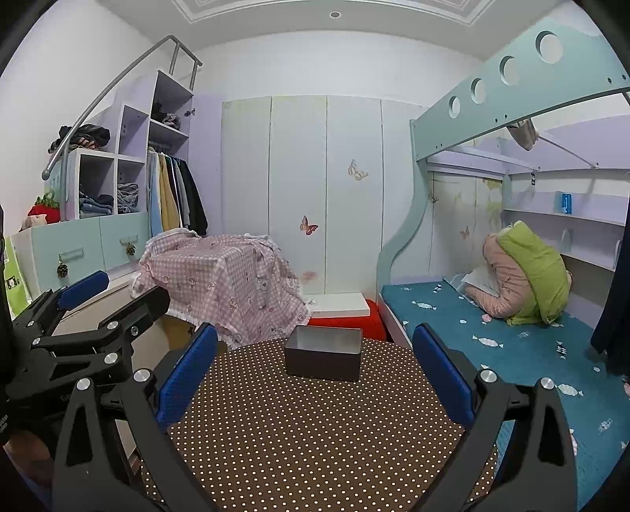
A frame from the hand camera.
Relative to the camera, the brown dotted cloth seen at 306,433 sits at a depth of 293 mm.
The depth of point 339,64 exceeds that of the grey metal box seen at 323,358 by 1016 mm.
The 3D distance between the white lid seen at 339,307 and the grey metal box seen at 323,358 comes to 1121 mm.
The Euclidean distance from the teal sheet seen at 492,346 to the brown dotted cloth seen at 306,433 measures 1004 mm.
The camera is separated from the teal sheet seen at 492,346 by 841 mm.
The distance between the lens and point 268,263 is 1345 mm.
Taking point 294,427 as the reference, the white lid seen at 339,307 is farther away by 1211 mm.
